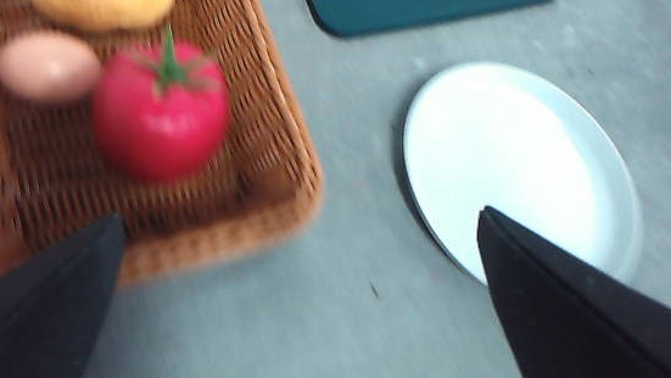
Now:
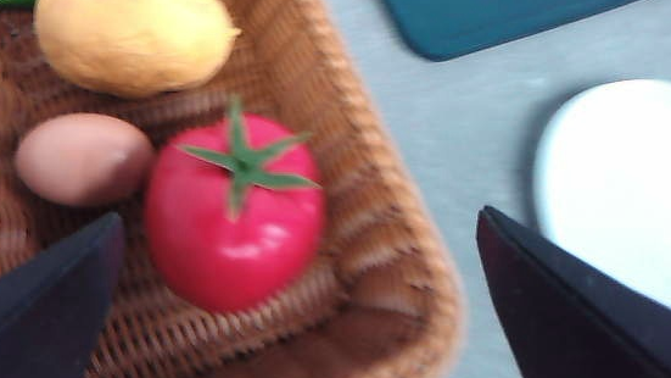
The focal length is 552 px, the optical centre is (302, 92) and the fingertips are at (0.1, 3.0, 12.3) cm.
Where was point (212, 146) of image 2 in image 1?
[148, 57]
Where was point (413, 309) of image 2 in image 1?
[285, 188]
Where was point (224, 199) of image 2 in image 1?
[153, 91]
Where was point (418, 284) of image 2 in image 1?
[291, 172]
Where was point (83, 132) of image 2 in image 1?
[50, 46]
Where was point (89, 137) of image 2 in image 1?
[55, 50]
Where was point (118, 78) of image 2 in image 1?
[82, 10]
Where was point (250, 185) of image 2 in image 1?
[173, 83]
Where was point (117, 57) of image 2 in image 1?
out of view
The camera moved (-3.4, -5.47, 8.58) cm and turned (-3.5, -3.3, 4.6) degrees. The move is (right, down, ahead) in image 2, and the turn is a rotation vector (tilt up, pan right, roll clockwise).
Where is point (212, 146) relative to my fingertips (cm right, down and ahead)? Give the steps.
Same point in image 1: (148, 57)
Lens distortion: small
With the camera's turn undone = (148, 57) rotated by (3.5, 3.3, -4.6) degrees = (177, 35)
Parallax in y = 35 - 146 = -111 px
Pixels from centre = 35 - 92 = -57 px
Depth = (focal length · move down - pixels from centre · move ahead) / parallax = (552 · (-5.47) - (-57) · 8.58) / (-111) = (-3019.44 - (-489.06)) / (-111) = -2530.38 / (-111) = 22.8 cm
Right of the camera = (x - centre x) · depth / focal length = (212 - 302) · 22.8 / 552 = -3.7 cm
Down from the camera = (y - centre y) · depth / focal length = (146 - 92) · 22.8 / 552 = 2.2 cm
Offset = (right, down, depth) - fingertips = (-3.7, 2.2, 22.8) - (0.1, 3.0, 12.3) = (-3.8, -0.8, 10.5) cm
Between the fingers? no
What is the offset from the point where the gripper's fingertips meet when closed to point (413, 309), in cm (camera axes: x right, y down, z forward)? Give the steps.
Same point in image 1: (285, 188)
Lens distortion: small
With the camera's turn undone = (285, 188) rotated by (3.5, 3.3, -4.6) degrees = (323, 153)
Parallax in y = 153 - 309 = -156 px
Pixels from centre = 153 - 92 = 61 px
Depth = (focal length · move down - pixels from centre · move ahead) / parallax = (552 · (-5.47) - 61 · 8.58) / (-156) = (-3019.44 - 523.38) / (-156) = -3542.82 / (-156) = 22.7 cm
Right of the camera = (x - centre x) · depth / focal length = (413 - 302) · 22.7 / 552 = 4.6 cm
Down from the camera = (y - centre y) · depth / focal length = (309 - 92) · 22.7 / 552 = 8.9 cm
Offset = (right, down, depth) - fingertips = (4.6, 8.9, 22.7) - (0.1, 3.0, 12.3) = (4.5, 5.9, 10.4) cm
Between the fingers? no
